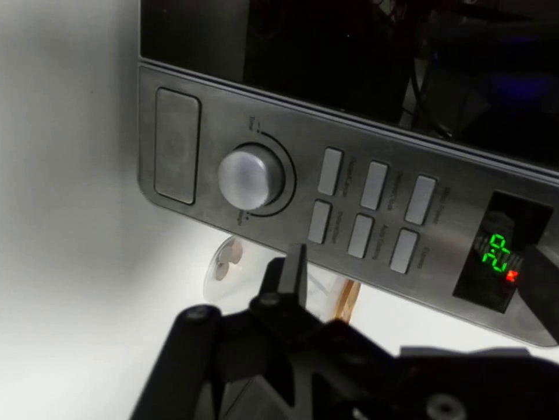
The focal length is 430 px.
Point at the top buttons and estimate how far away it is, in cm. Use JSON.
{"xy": [421, 199], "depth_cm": 19.4}
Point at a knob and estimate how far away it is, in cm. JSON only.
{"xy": [250, 177], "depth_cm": 21.1}
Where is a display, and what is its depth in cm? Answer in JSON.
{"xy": [497, 251], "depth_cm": 19.2}
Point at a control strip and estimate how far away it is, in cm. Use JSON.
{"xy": [393, 217], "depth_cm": 20.3}
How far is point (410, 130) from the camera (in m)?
0.187
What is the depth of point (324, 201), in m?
0.213
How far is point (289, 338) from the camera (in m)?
0.100
